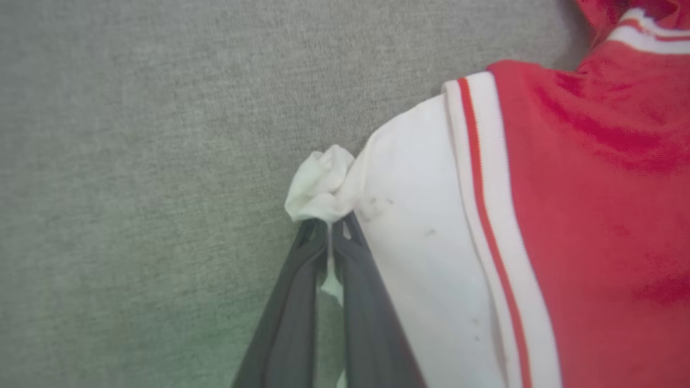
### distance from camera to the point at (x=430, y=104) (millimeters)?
106 mm

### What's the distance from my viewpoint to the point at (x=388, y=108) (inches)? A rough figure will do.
4 in

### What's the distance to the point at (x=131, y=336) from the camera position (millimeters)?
90 mm

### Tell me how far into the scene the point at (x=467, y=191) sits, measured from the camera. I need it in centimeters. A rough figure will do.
10 cm

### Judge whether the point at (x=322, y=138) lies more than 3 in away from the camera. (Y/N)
Y

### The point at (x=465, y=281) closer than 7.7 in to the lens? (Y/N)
Y

